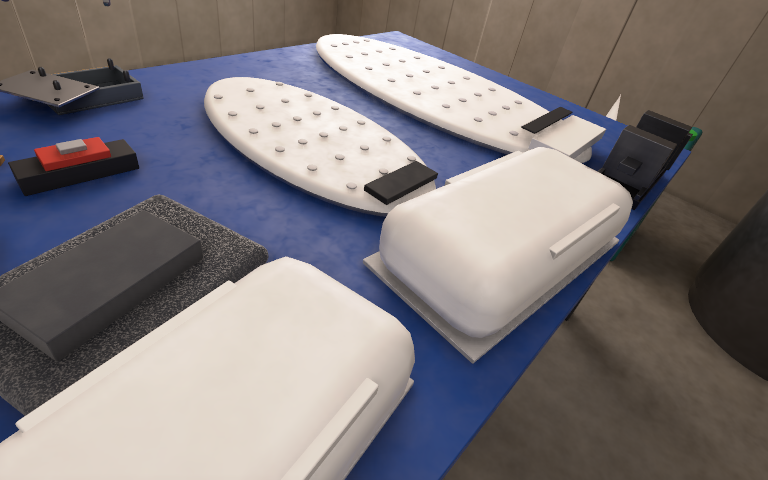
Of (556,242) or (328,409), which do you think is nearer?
(328,409)

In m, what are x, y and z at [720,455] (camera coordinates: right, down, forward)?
(1.089, 0.697, 1.401)

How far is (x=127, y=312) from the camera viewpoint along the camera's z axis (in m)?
0.535

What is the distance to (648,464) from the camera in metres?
1.339

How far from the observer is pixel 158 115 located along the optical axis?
985 millimetres

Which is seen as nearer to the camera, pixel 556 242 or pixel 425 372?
pixel 425 372

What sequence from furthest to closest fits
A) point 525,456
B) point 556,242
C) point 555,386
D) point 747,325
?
point 747,325 > point 555,386 > point 525,456 > point 556,242

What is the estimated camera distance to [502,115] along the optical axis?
121.1cm

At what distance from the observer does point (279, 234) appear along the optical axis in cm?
74.1

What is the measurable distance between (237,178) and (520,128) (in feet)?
2.446

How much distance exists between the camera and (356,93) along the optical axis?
4.130 feet

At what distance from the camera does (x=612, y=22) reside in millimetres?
2585

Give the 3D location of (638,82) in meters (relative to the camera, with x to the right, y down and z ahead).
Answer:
(1.540, -0.953, 2.620)

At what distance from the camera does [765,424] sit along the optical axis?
152.0 cm

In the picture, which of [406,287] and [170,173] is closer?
[406,287]

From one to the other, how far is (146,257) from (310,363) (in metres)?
0.297

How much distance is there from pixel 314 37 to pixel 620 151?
11.608 feet

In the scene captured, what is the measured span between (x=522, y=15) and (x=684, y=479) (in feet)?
8.996

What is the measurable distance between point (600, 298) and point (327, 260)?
1.587 m

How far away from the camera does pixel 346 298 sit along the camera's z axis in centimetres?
48.6

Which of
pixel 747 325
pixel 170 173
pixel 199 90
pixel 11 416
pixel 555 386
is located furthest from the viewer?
pixel 747 325

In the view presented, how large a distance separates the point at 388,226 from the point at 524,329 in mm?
261

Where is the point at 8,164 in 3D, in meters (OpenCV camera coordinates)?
(-0.669, -0.135, 0.772)
